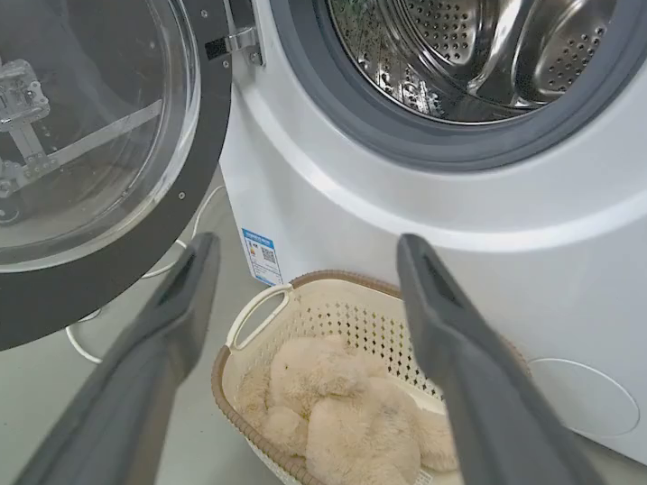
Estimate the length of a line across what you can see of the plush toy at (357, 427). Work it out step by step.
Actual size ~ 19.6 cm
Opposite edges: (272, 360), (416, 473)
Size in pixels = sqrt((416 - 272)**2 + (473 - 360)**2) = 183 px
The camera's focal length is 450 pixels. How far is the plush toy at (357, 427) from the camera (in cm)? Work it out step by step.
Distance = focal length * actual size / size in pixels = 450 * 19.6 / 183 = 48.2 cm
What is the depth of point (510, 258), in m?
0.416
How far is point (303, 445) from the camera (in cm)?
47.7
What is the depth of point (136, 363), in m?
0.080
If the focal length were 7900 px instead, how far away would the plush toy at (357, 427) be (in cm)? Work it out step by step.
Distance = focal length * actual size / size in pixels = 7900 * 19.6 / 183 = 846.1 cm
